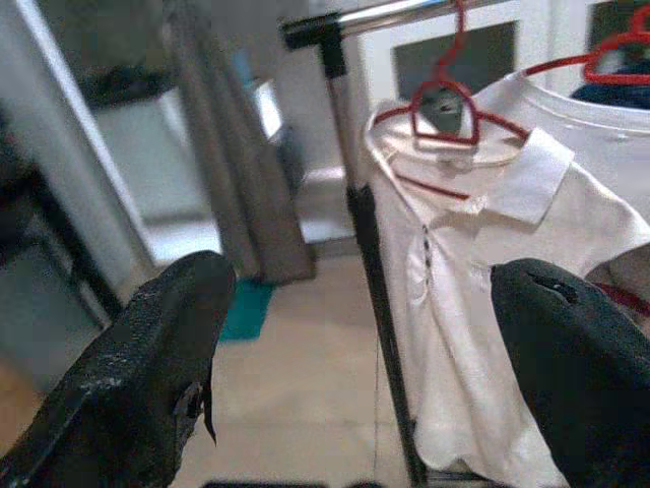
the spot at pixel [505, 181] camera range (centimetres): 33
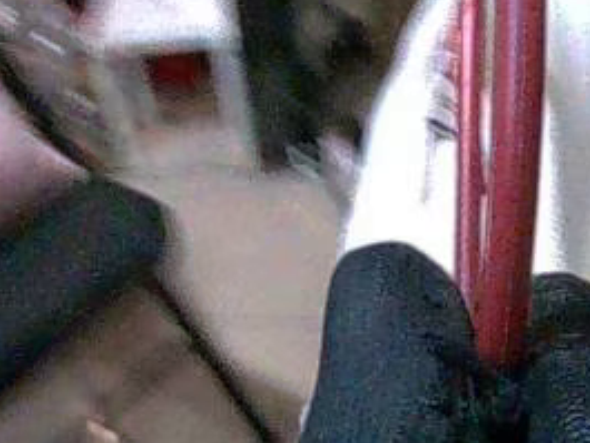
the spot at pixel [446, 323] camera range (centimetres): 8
